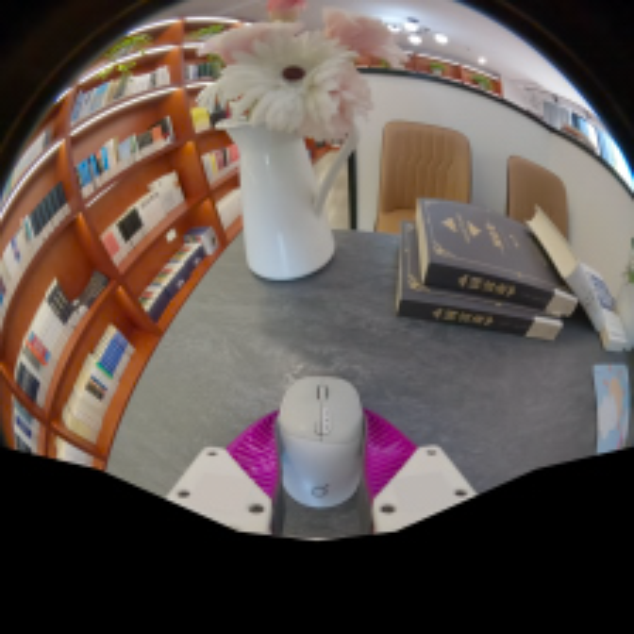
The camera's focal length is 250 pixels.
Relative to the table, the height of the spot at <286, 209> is 9.4 centimeters.
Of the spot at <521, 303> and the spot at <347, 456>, the spot at <521, 303> is lower.
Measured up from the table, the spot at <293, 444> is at 8.1 centimeters.
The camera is 21.0 centimeters above the table.
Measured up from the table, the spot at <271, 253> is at 4.2 centimeters.
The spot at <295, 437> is 8.4 centimeters above the table.
